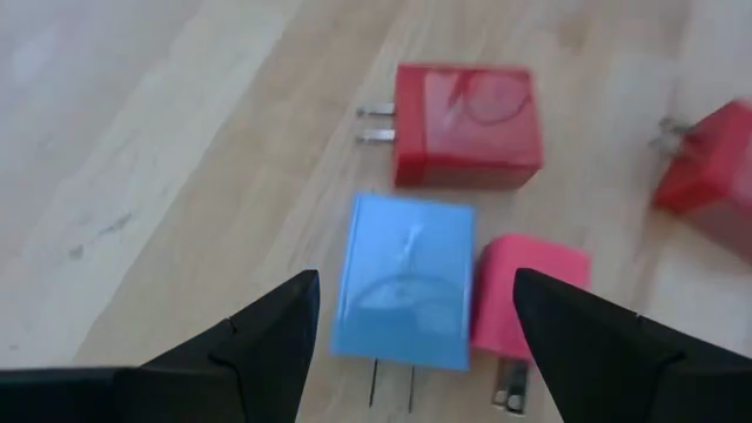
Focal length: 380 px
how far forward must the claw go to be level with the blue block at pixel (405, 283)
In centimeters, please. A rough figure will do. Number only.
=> 2
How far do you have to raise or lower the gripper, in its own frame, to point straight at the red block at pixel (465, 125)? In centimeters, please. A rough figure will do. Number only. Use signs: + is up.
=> 4
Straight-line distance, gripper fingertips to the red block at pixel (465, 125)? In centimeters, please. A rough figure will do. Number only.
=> 8
